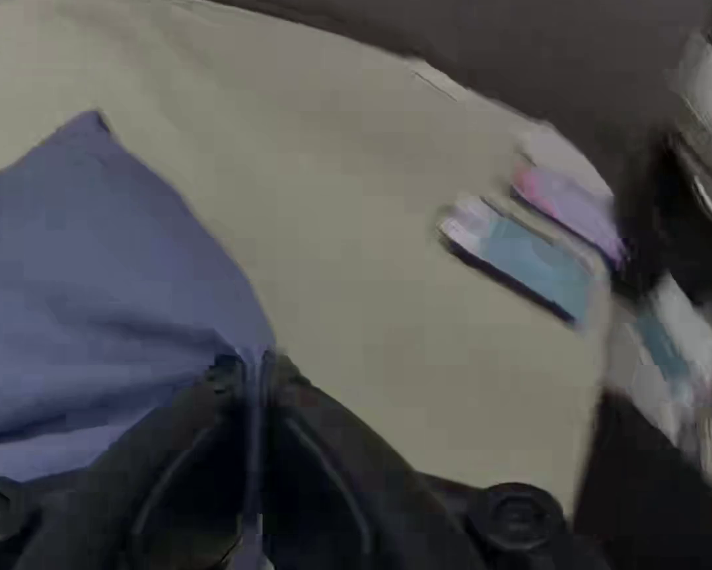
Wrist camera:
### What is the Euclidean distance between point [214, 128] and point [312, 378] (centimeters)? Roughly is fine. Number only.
26

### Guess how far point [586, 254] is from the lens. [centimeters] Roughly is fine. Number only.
32

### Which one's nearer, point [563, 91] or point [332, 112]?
point [332, 112]

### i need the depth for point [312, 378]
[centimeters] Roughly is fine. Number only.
23

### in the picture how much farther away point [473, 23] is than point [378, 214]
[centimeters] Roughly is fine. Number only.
11

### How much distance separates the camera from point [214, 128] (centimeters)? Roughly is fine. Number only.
33

